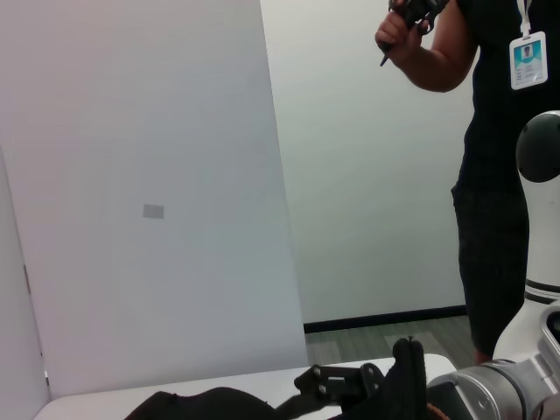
**Question:** Estimate how far from the lens the surface at x=124, y=353 is.
**Answer:** 85 centimetres

**Question:** Verify: the surface at x=269, y=184 has smaller depth from the camera than the surface at x=453, y=326. Yes or no?
**Answer:** yes

**Question:** What's nearer the camera in this picture, the surface at x=134, y=38 or the surface at x=465, y=337?
**Answer:** the surface at x=134, y=38

